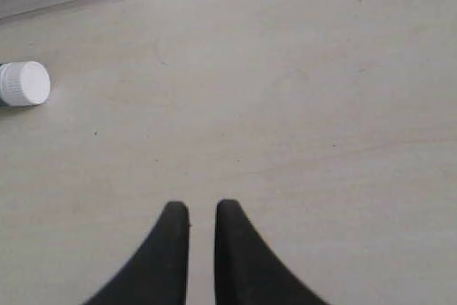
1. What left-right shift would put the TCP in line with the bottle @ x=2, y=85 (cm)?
left 15.9
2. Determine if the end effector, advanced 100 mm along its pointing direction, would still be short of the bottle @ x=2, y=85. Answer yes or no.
yes
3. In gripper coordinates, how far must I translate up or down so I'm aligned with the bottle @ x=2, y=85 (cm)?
down 3.0
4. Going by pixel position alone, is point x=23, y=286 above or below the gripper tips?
below
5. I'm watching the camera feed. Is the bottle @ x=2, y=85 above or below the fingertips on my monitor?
above
